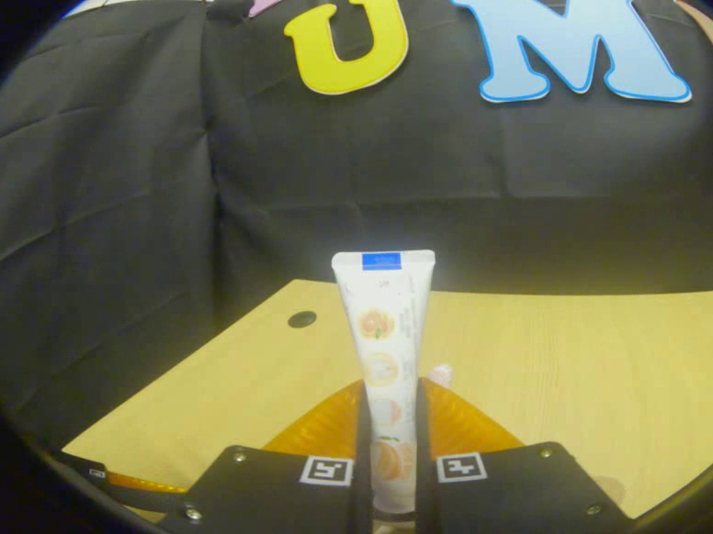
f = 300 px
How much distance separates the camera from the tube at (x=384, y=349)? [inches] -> The depth is 4.6 inches.
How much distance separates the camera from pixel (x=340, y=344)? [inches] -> The depth is 16.2 inches.
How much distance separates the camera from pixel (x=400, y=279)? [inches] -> The depth is 4.3 inches.
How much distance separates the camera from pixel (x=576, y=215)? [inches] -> The depth is 14.3 inches.
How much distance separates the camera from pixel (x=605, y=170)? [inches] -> The depth is 11.8 inches.
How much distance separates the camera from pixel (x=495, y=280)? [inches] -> The depth is 19.6 inches.
